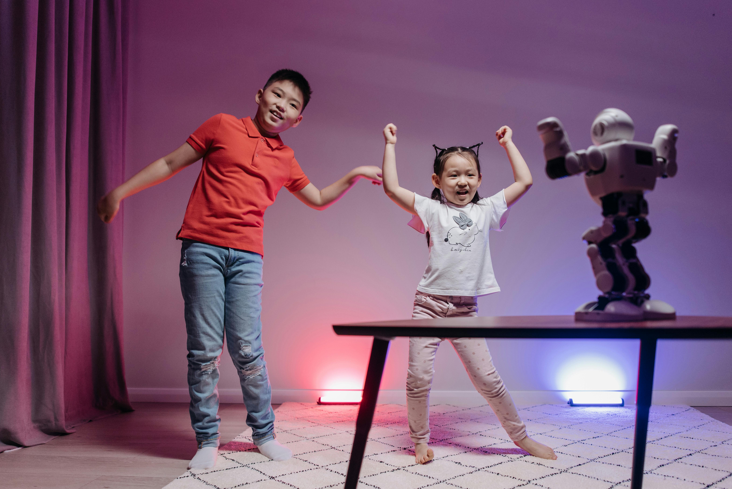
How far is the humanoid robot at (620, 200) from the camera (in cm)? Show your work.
Edge pixels: (607, 108), (607, 321)
Physical span ≈ 35.8 cm
Span in pixels = 321 - 108 = 213 px
Focal length ≈ 480 px
Depth = focal length × physical span / span in pixels = 480 × 35.8 / 213 = 80.7 cm
